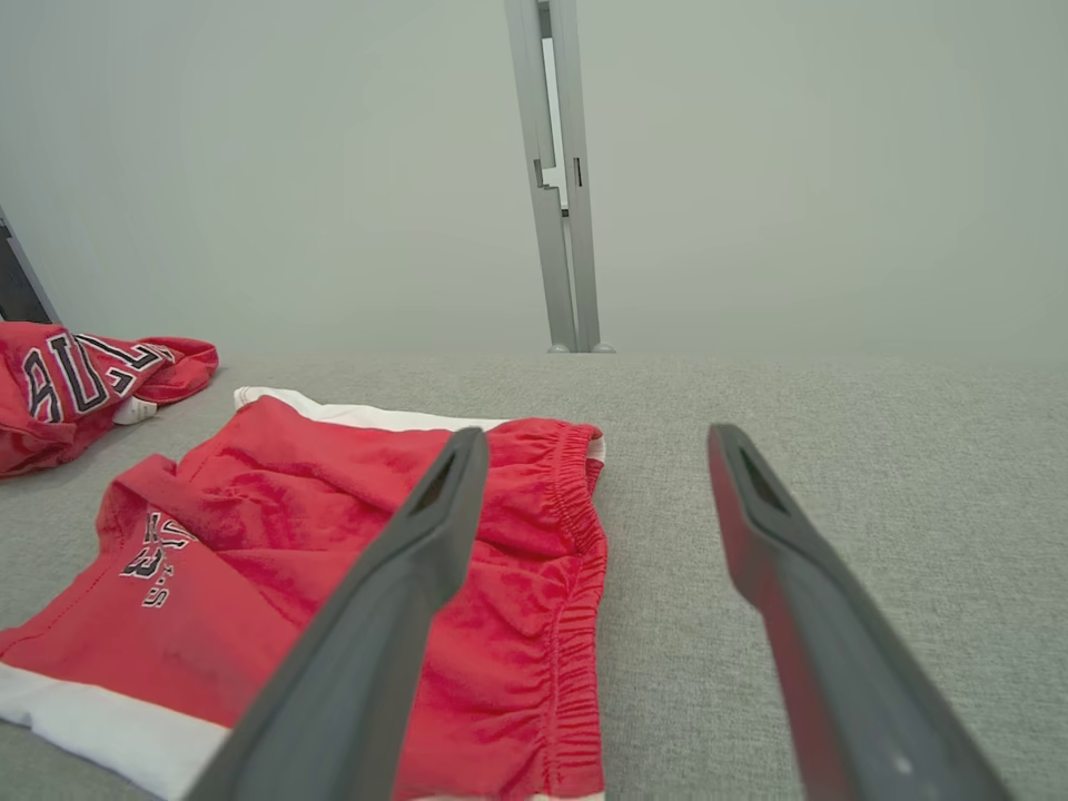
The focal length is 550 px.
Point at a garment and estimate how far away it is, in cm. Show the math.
Position in the image: (50, 382)
Edges: (61, 327), (61, 463)
Apparent size = 463 - 327 = 136 px
Physical size ≈ 10.0 cm
Depth = focal length × physical size / apparent size = 550 × 10.0 / 136 = 40.4 cm
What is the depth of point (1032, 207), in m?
0.628
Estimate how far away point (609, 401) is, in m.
0.402
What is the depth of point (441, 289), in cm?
83.5
